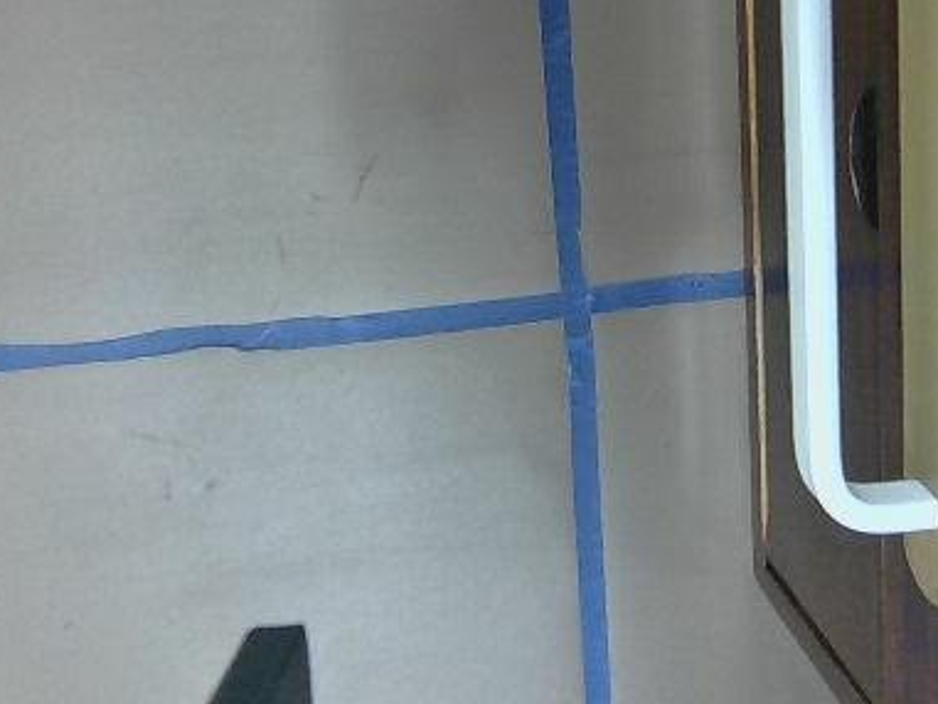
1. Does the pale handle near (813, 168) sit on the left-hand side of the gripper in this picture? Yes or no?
No.
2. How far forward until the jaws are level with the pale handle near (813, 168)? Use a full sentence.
Along where the gripper points, the separation between its tips and the pale handle near (813, 168) is 107mm.
